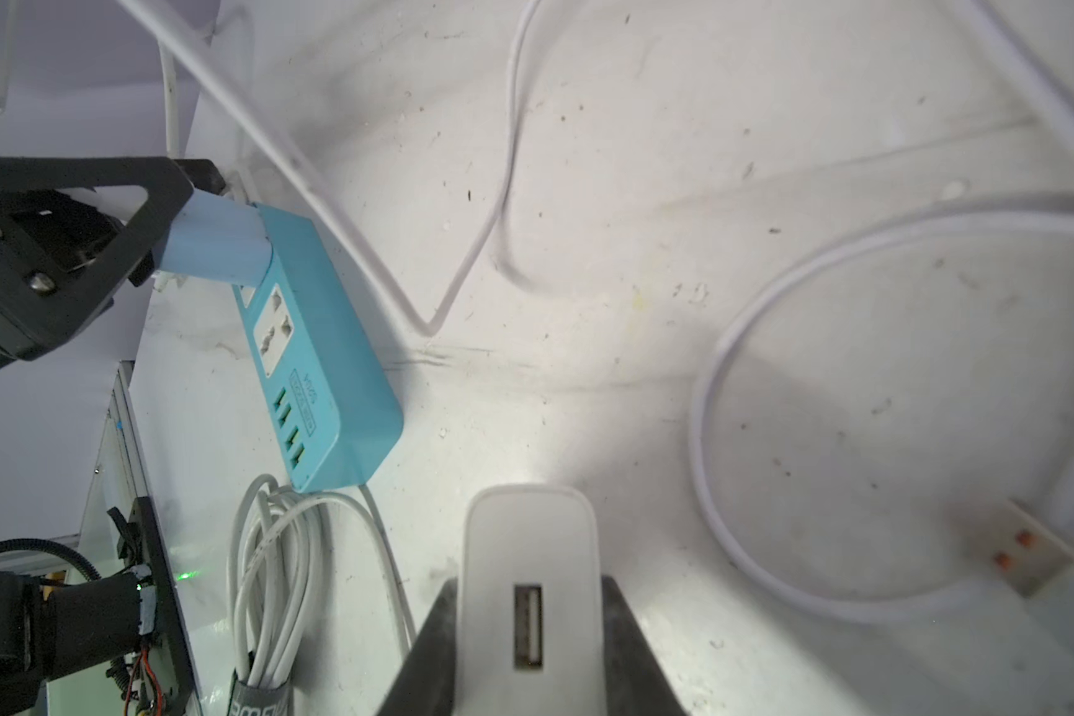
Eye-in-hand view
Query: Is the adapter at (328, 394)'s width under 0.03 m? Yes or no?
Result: No
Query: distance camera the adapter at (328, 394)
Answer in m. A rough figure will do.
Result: 0.18 m
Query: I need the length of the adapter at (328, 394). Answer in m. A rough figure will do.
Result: 0.15 m
